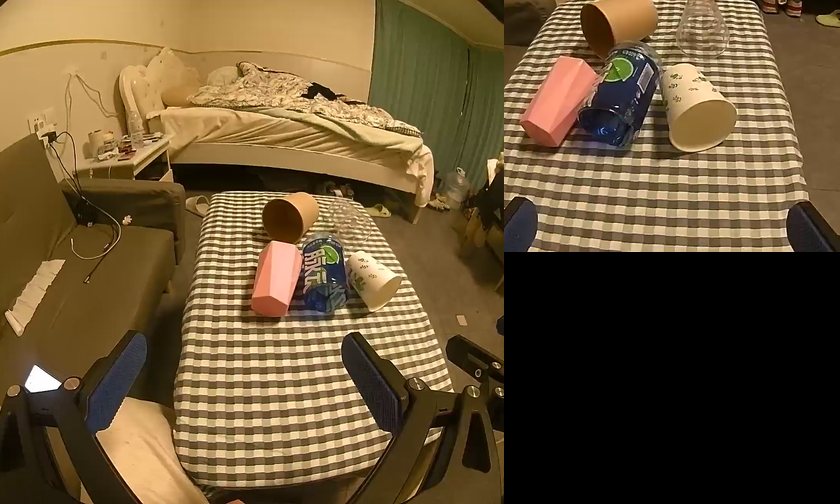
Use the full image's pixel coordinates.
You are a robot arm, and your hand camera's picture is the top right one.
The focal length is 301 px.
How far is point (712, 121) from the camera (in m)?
0.296
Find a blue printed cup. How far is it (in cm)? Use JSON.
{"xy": [621, 94], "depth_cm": 30.0}
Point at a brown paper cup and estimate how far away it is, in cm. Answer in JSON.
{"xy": [617, 21], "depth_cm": 37.9}
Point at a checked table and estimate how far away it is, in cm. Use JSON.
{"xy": [644, 250], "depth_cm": 25.4}
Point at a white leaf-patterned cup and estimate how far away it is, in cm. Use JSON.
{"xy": [698, 107], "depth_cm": 27.9}
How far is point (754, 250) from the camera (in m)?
0.247
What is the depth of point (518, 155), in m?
0.326
